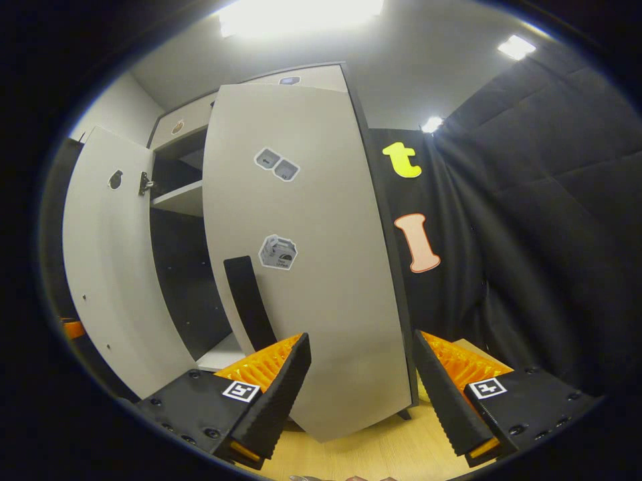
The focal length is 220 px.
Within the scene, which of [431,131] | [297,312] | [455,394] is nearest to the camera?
[455,394]

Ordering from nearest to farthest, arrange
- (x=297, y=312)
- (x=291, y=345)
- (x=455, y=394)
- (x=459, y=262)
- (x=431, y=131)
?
(x=455, y=394), (x=291, y=345), (x=297, y=312), (x=459, y=262), (x=431, y=131)

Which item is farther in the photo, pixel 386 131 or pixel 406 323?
pixel 386 131

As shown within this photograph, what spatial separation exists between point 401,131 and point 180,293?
1.477m

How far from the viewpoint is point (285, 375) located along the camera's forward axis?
0.090 metres

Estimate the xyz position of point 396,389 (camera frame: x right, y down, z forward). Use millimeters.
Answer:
(130, 331, 298)

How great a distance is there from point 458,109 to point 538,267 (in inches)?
40.07

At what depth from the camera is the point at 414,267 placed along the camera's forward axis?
2.966 feet

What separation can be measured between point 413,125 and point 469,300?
57.61 inches

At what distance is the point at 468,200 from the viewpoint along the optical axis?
90.3 centimetres

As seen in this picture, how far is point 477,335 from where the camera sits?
79.7 centimetres

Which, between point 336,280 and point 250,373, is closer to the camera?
point 250,373

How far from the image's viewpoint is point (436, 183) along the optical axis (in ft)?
3.447

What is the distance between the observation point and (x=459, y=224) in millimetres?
953

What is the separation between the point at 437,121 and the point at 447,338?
5.439ft

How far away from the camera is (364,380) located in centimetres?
29.5

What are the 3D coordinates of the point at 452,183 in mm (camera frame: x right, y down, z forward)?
(732, -382, 1008)

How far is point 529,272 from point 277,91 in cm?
107.0

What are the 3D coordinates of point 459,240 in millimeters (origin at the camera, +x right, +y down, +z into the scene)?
(710, -2, 938)

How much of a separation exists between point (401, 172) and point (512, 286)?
0.876 metres

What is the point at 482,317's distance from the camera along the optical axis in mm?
803

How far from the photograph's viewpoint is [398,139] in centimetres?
112.4
